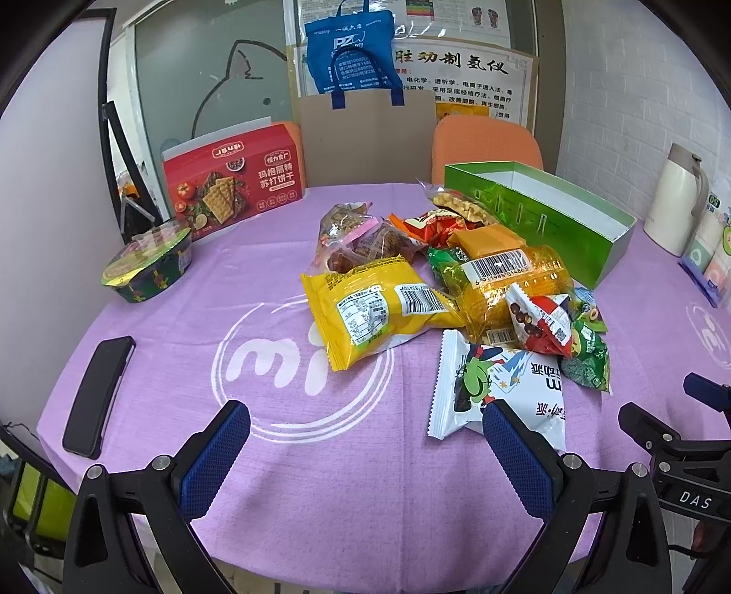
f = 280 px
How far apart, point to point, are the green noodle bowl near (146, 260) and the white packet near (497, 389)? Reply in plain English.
The real-world distance between the green noodle bowl near (146, 260) and the white packet near (497, 389) is approximately 38.2 centimetres.
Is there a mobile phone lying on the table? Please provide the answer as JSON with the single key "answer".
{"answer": "yes"}
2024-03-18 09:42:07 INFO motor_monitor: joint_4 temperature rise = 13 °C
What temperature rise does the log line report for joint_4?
13 °C
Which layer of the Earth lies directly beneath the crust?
The mantle lies directly beneath the Earth's crust.
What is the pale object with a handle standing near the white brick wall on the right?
It is a vacuum flask or jug with a handle.
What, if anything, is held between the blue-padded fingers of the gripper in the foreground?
The gripper is not holding anything.
